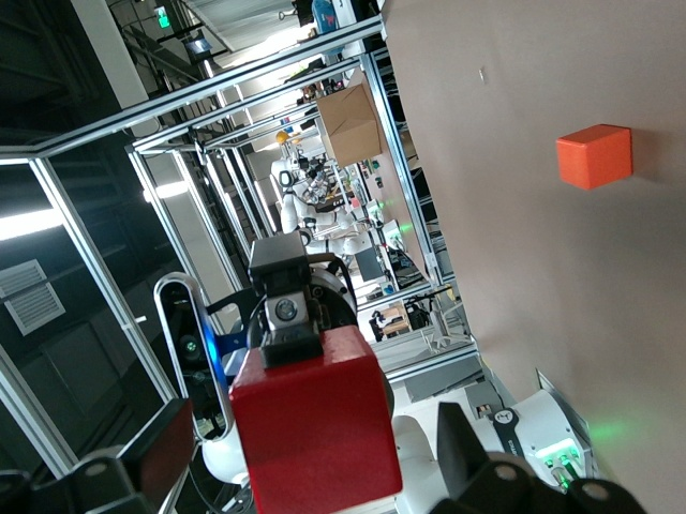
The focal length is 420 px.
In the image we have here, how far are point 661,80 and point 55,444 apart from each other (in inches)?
50.79

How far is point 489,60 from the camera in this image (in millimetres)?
645

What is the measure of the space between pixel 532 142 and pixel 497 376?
38.84 inches

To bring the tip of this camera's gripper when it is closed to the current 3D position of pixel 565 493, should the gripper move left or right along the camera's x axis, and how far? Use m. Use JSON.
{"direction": "right", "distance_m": 0.065}

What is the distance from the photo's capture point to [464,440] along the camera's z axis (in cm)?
12.0

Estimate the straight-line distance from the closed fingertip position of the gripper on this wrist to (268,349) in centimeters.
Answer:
4.5

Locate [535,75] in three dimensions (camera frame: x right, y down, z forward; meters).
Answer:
(0.246, -0.238, 0.534)

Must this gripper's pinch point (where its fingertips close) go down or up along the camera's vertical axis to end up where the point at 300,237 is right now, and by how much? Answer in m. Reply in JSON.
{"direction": "up", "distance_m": 0.070}

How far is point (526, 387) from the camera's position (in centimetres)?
106.9

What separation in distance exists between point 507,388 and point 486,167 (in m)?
0.79

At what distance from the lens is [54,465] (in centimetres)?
97.9

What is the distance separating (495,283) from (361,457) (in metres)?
0.98

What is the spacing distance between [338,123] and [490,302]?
130.1 cm

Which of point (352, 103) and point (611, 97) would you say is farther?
point (352, 103)

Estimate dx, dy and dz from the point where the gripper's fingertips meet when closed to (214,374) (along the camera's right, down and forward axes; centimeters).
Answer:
(-6.9, 1.1, 8.9)

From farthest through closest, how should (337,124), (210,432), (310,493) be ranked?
(337,124) → (210,432) → (310,493)

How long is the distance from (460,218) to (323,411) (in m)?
1.09

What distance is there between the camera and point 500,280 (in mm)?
984

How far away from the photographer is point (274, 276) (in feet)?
0.55

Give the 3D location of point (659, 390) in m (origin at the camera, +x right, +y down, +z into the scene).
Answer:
(0.384, 0.161, 0.502)

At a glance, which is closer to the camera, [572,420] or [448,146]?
[572,420]

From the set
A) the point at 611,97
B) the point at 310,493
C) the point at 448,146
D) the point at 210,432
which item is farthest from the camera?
the point at 448,146

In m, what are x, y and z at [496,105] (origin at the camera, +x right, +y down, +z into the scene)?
(0.247, -0.251, 0.675)

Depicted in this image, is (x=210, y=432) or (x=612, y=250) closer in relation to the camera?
(x=210, y=432)

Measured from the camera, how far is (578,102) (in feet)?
1.53

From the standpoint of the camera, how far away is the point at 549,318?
0.77 metres

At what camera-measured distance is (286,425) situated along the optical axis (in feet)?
0.40
